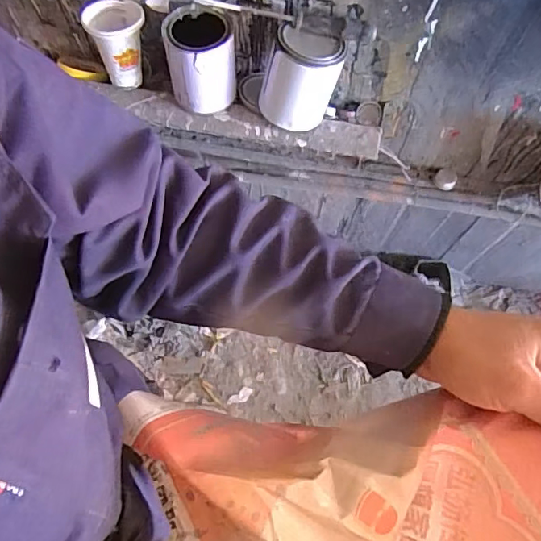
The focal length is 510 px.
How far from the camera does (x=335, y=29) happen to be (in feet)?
2.394

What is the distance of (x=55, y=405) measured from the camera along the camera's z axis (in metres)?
0.233

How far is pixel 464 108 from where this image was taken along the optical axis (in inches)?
34.17

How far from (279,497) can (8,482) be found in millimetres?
180

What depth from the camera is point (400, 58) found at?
79.1 centimetres

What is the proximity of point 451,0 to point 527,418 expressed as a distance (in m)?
0.565

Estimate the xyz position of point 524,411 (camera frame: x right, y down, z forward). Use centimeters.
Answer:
(16.8, 9.3, 35.2)

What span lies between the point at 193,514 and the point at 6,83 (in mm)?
337

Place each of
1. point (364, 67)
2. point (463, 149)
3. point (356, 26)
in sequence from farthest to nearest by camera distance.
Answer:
point (463, 149)
point (364, 67)
point (356, 26)

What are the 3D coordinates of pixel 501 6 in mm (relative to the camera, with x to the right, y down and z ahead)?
(306, -353, 673)

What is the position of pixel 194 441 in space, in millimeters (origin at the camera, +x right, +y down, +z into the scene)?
(-56, 122, 372)

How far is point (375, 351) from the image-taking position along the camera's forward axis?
1.298ft

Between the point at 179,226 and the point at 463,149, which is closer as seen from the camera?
the point at 179,226

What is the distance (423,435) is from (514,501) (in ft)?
0.220

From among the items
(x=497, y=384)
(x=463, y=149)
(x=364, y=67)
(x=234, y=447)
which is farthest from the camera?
(x=463, y=149)

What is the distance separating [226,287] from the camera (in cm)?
39.6

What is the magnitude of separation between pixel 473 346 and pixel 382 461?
0.338 feet

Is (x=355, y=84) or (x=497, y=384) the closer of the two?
(x=497, y=384)

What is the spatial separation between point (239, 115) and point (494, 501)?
65.3cm

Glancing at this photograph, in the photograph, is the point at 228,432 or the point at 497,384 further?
the point at 228,432

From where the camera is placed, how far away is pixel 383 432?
40.3cm

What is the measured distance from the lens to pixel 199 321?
423 millimetres

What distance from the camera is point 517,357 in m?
0.348
